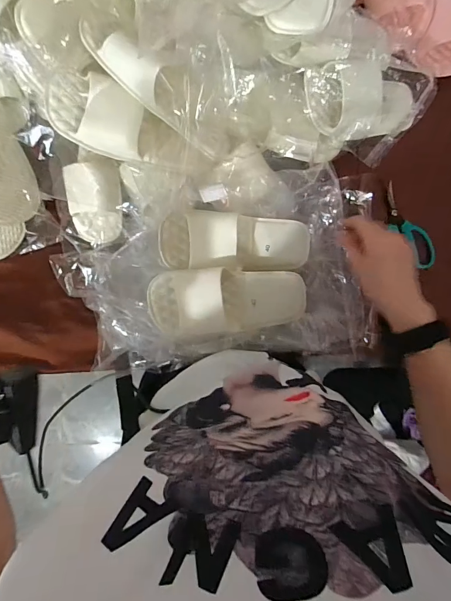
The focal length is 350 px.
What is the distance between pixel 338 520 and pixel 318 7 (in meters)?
0.530

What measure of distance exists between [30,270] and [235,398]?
1.354 ft

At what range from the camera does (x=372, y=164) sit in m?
0.521

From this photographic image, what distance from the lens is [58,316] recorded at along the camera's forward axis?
59.0cm

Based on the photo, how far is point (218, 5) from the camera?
0.393 m

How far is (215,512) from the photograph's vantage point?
23.7 cm

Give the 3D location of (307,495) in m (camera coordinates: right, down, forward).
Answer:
(0.055, 0.132, 0.241)

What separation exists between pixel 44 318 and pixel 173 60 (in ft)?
1.429

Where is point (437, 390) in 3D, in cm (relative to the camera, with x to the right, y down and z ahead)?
(22.6, 9.5, 37.6)

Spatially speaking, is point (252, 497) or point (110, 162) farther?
point (110, 162)

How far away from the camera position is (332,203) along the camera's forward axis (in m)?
0.550

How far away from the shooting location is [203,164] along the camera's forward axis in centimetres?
48.6

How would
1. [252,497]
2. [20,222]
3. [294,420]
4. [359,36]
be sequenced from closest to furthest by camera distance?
[252,497]
[294,420]
[359,36]
[20,222]

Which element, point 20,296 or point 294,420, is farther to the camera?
point 20,296

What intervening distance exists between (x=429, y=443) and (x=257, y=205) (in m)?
0.380

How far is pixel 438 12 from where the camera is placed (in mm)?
543

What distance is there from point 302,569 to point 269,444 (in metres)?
0.081

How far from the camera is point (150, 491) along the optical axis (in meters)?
0.246

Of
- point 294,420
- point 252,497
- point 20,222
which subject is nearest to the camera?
point 252,497

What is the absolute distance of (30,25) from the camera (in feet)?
1.369

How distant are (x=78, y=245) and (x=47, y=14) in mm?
309

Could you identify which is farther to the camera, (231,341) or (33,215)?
(33,215)

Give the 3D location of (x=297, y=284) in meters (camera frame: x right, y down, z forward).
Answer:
(0.111, -0.025, 0.535)
